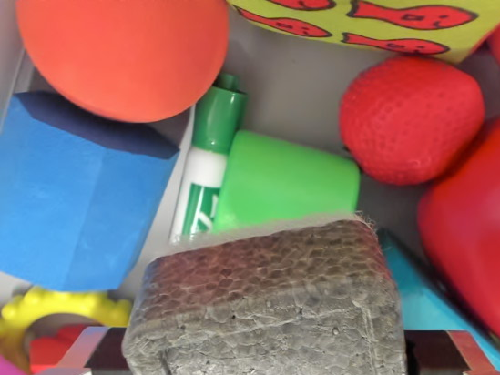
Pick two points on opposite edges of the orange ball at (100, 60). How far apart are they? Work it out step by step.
Actual size: about 5.2 cm
Opposite edges: (33, 60), (223, 60)
Apparent size = 223 - 33 = 190 px
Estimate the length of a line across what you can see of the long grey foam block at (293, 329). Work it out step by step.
Actual size: about 5.0 cm
Opposite edges: (126, 334), (401, 326)
Apparent size = sqrt((401 - 126)^2 + (334 - 326)^2) = 275 px
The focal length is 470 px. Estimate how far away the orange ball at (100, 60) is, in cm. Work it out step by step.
Depth = focal length * actual size / apparent size = 470 * 5.2 / 190 = 12.9 cm
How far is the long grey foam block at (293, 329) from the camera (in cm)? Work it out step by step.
Depth = focal length * actual size / apparent size = 470 * 5.0 / 275 = 8.5 cm
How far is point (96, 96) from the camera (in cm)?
13.0
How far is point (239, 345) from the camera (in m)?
0.087
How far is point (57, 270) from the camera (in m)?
0.143
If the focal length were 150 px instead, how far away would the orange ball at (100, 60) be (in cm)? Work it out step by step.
Depth = focal length * actual size / apparent size = 150 * 5.2 / 190 = 4.1 cm
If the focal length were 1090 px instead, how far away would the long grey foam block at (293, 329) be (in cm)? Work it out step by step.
Depth = focal length * actual size / apparent size = 1090 * 5.0 / 275 = 19.8 cm
